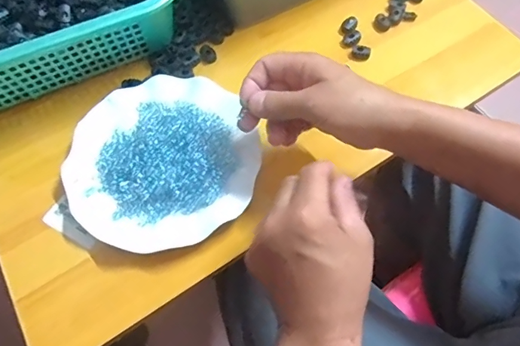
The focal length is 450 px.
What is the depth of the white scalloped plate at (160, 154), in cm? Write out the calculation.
Edge pixels: (61, 167), (260, 167)
Physical size ≈ 19.9 cm
Size in the image = 260 - 61 = 199 px
Distance from the camera = focal length · physical size / size in the image = 450 · 19.9 / 199 = 45.0 cm
